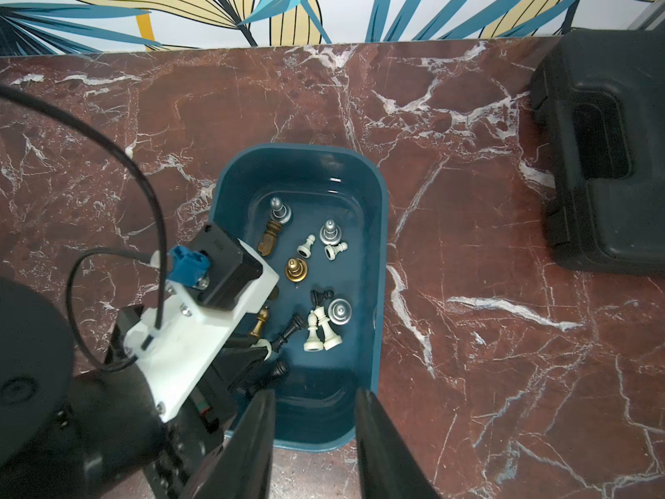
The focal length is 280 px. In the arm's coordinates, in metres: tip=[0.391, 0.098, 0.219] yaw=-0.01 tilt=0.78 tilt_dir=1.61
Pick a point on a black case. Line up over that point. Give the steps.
Black case: at (623, 89)
Where the gripper would land: (324, 365)
Offset right in the image ≈ 0.293 m
Offset up in the image ≈ 0.239 m
Image right, in the arm's axes = (cos(yaw), sin(yaw)) = (cos(-0.01), sin(-0.01)) = (1.000, -0.010)
Image up, in the arm's axes = (-sin(yaw), cos(yaw)) = (0.010, 1.000)
Move = offset right × image right + offset up × image up = 0.293 × (1.000, -0.010) + 0.239 × (0.010, 1.000) = (0.295, 0.236) m
New position = tip + move = (0.391, 0.098) + (0.295, 0.236) = (0.686, 0.334) m
Length of the move = √(0.295² + 0.236²) = 0.378 m
Lined up to begin with (within 0.02 m)? 0.378 ≥ 0.02, so no
